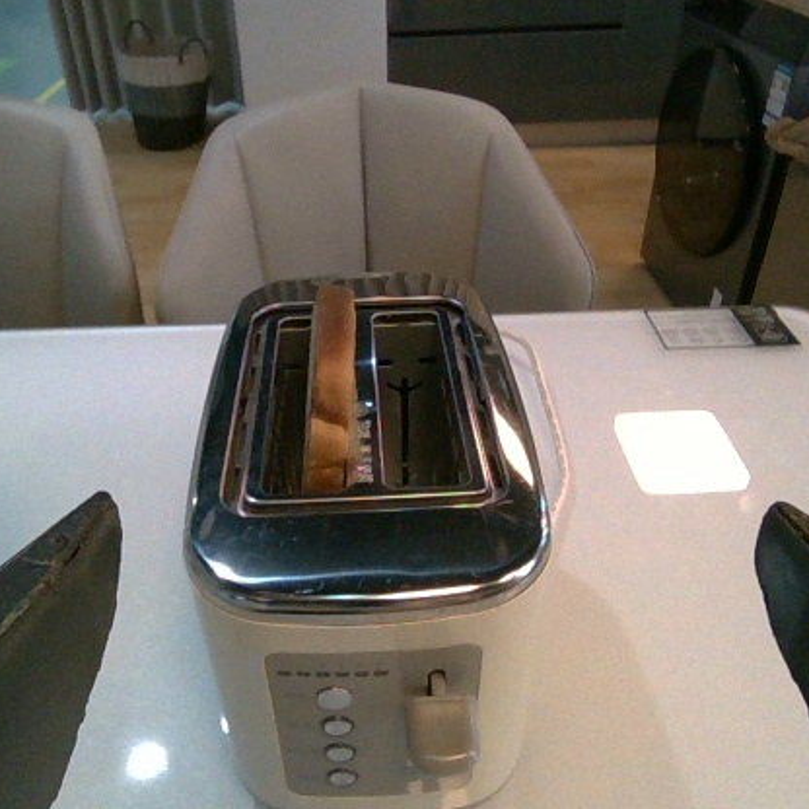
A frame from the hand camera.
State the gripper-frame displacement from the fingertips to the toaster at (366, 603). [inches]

0.4 inches left, 5.9 inches down and 4.8 inches forward

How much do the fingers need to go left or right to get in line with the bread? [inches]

1.1 inches left

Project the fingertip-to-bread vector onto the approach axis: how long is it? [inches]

About 9.0 inches

